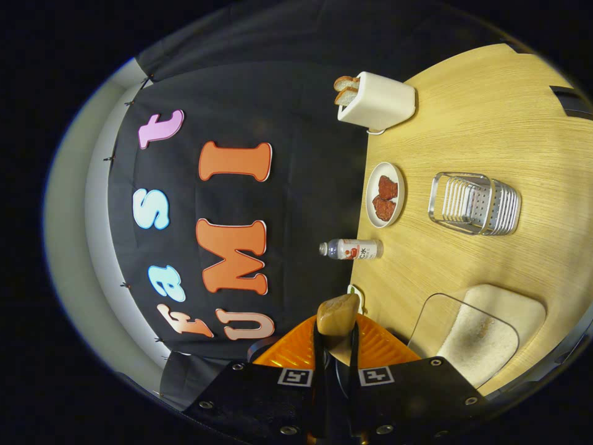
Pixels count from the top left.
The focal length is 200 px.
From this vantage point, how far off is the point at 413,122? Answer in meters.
About 0.365 m
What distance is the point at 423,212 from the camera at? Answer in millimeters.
About 355 mm
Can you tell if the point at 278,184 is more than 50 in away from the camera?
No
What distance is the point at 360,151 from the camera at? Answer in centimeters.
About 72.5 cm
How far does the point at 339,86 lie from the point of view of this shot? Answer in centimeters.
About 37.2 cm
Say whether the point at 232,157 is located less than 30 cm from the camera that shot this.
No
